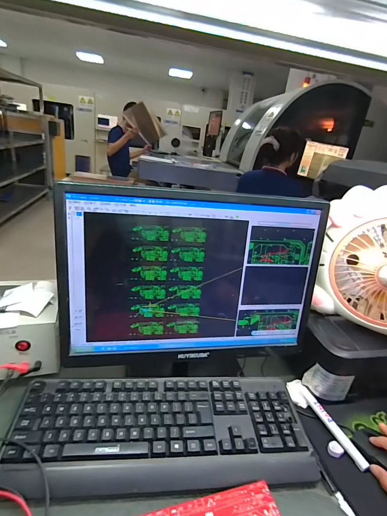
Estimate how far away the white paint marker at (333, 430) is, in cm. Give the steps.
Opposite edges: (300, 387), (367, 470)
Actual size across the view ≈ 18.1 cm
Size in the image = √((367 − 300)² + (470 − 387)²) = 107 px
Focal length ≈ 290 px
Depth = focal length × actual size ÷ size in the image = 290 × 18.1 ÷ 107 = 49.1 cm
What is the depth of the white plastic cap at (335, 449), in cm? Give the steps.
Opposite edges: (328, 443), (341, 456)
Actual size across the view ≈ 2.9 cm
Size in the image = √((341 − 328)² + (456 − 443)²) = 18 px
Depth = focal length × actual size ÷ size in the image = 290 × 2.9 ÷ 18 = 46.7 cm
